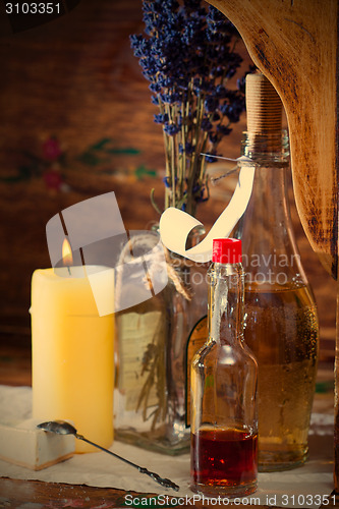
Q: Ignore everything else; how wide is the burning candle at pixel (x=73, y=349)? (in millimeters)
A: 55 millimeters
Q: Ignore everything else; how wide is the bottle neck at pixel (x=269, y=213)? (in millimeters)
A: 32 millimeters
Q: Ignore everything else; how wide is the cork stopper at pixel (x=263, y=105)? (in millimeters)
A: 23 millimeters
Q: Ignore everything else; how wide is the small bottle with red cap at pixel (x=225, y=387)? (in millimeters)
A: 40 millimeters
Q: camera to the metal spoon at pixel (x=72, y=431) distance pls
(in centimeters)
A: 78 centimeters
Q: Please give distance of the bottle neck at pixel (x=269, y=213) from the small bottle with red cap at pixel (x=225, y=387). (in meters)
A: 0.13 meters
